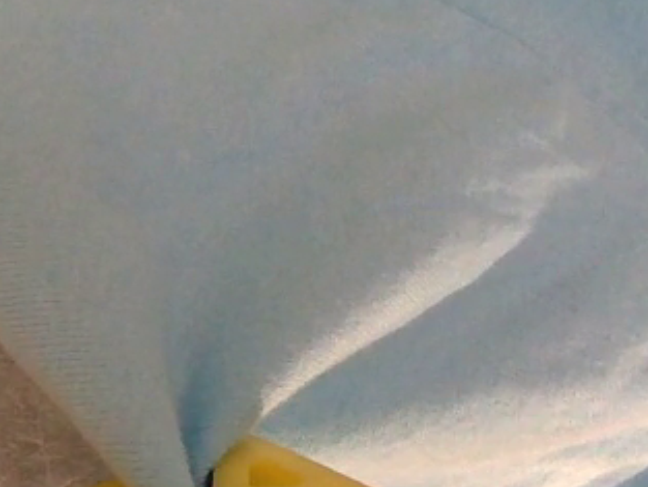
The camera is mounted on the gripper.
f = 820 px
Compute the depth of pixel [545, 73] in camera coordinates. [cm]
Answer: 15.6
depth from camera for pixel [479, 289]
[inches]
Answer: 5.9
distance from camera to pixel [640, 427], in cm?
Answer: 17.1
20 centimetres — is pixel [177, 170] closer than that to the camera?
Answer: yes
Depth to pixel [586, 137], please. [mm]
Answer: 159
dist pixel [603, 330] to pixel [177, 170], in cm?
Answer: 8.5
